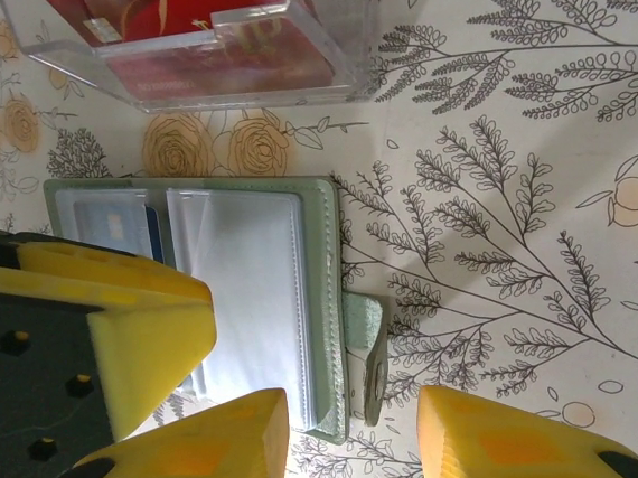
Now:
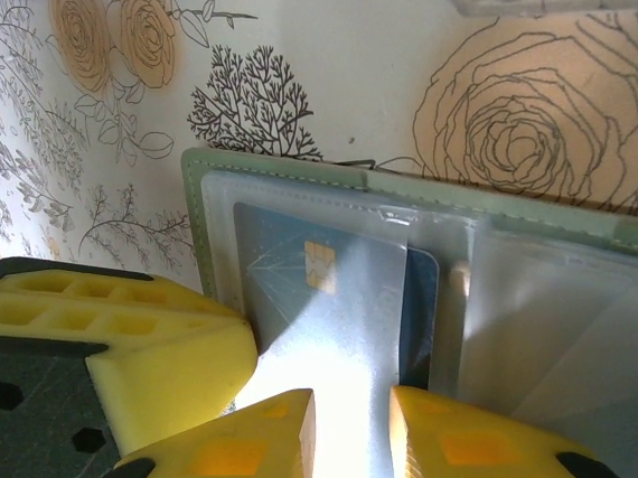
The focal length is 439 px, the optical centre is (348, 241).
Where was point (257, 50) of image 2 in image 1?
[79, 130]
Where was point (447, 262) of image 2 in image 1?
[159, 209]
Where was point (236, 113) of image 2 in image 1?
[72, 160]
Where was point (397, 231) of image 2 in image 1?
[140, 200]
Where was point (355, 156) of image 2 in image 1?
[124, 173]
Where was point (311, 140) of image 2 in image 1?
[107, 168]
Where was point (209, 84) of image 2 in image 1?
[57, 147]
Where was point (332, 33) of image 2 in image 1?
[108, 121]
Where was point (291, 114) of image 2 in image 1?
[97, 158]
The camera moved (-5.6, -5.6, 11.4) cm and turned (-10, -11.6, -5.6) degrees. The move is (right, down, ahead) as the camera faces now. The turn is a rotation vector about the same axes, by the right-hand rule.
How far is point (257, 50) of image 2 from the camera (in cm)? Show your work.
Match in image 1: (79, 130)
Lens distortion: small
Corrected for the turn = (79, 130) rotated by (10, 11.6, 5.6) degrees = (191, 38)
Parallax in x = 191 - 257 = -66 px
Pixels from centre = 191 - 348 = -157 px
Depth = (focal length · move right - pixels from centre · move ahead) / parallax = (439 · (-5.6) - (-157) · 11.4) / (-66) = (-2458.4 - (-1789.8)) / (-66) = -668.6 / (-66) = 10.1 cm
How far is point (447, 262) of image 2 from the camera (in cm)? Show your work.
Match in image 1: (159, 209)
Lens distortion: small
Corrected for the turn = (159, 209) rotated by (10, 11.6, 5.6) degrees = (261, 121)
Parallax in x = 261 - 447 = -186 px
Pixels from centre = 261 - 348 = -87 px
Depth = (focal length · move right - pixels from centre · move ahead) / parallax = (439 · (-5.6) - (-87) · 11.4) / (-186) = (-2458.4 - (-991.8)) / (-186) = -1466.6 / (-186) = 7.9 cm
